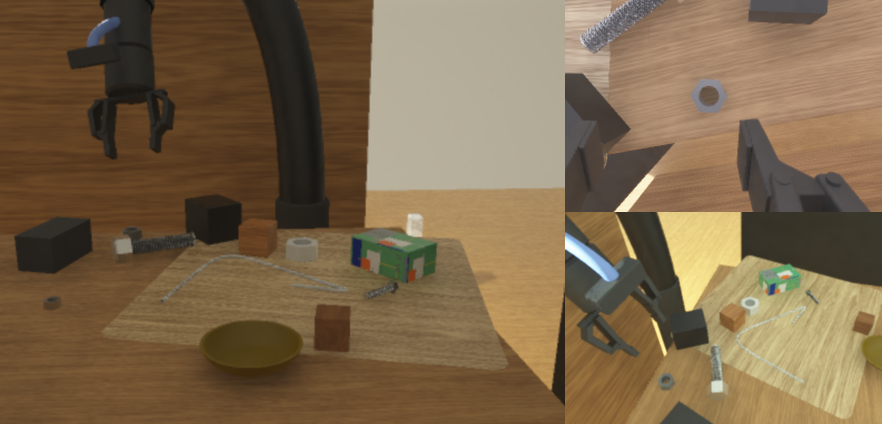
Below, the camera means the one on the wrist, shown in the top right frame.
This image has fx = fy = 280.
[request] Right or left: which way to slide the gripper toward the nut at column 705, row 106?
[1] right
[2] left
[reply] [1] right
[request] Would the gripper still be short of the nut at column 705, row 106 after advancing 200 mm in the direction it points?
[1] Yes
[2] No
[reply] [2] No
